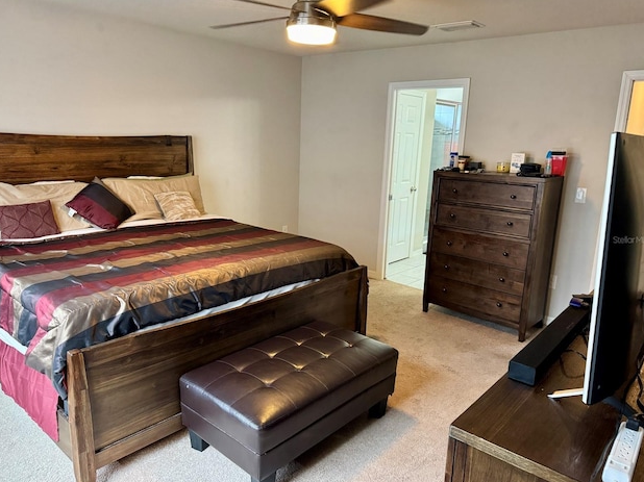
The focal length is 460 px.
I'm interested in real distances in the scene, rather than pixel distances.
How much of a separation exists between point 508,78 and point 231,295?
3.02 meters

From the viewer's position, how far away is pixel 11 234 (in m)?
2.85

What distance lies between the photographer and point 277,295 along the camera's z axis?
102 inches

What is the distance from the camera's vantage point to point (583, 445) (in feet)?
3.36

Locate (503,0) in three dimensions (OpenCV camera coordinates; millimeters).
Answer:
(1124, -1489, 2817)

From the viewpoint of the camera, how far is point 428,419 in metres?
2.55

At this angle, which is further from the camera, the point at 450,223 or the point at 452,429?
the point at 450,223

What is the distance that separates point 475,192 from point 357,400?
2.12 m

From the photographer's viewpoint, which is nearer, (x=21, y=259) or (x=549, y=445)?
(x=549, y=445)

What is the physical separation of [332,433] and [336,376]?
1.22 feet

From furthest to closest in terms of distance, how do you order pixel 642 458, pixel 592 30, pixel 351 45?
1. pixel 351 45
2. pixel 592 30
3. pixel 642 458

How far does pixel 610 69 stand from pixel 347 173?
258 cm

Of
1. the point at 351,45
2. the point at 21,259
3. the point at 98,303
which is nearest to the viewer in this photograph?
the point at 98,303

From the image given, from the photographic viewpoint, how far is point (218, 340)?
2301 millimetres

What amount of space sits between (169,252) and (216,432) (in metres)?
1.12

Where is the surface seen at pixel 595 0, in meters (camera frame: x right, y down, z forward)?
(1.65, -1.45, 2.75)

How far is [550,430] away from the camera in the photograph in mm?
1073

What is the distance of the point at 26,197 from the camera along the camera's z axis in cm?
307

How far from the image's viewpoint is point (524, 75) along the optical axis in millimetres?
3780

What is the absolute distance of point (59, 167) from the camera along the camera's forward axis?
11.4 feet

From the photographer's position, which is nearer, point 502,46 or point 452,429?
point 452,429

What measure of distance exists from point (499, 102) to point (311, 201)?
7.84ft

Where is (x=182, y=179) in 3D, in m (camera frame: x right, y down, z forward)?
(-1.24, -0.55, 4.03)
